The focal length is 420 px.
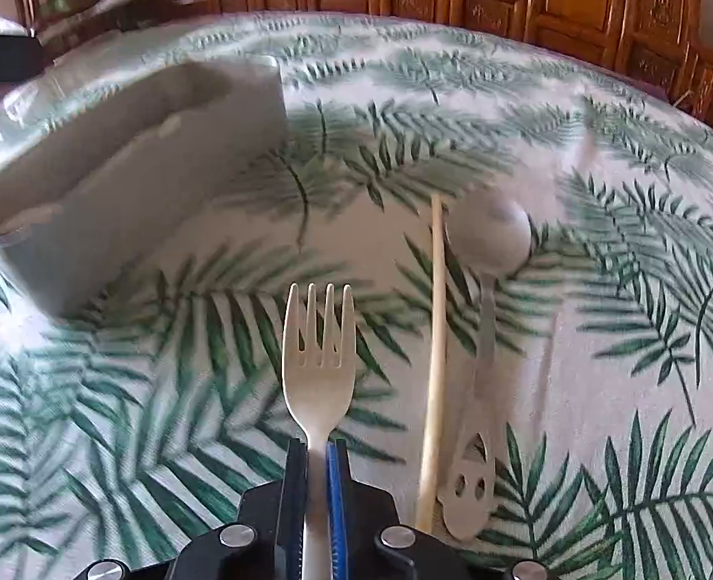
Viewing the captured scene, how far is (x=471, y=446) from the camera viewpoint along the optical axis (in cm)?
13.6

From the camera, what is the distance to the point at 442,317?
0.563 feet

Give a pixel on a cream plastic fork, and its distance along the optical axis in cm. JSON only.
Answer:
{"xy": [319, 360], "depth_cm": 13.8}

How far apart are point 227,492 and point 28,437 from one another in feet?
0.319

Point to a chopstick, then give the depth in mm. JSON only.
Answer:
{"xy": [434, 360], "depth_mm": 158}

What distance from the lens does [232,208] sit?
0.751ft

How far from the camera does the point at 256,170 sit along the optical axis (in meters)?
0.256

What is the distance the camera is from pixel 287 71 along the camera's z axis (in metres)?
0.398

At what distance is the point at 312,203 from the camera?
23.0 cm

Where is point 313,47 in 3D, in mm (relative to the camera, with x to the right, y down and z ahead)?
(-46, -303, 463)

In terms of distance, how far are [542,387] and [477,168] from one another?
0.156 meters

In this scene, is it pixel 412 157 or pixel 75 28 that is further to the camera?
pixel 75 28

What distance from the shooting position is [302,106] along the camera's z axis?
1.070ft

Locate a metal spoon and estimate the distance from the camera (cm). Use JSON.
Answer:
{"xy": [491, 243], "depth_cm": 19.5}

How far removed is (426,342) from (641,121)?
0.412 meters

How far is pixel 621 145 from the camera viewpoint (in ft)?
1.011

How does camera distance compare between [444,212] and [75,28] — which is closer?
[444,212]

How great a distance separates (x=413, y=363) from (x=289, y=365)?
50 mm

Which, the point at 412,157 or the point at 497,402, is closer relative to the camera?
the point at 497,402

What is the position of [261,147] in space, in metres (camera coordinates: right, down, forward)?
(-0.060, -0.094, 0.262)
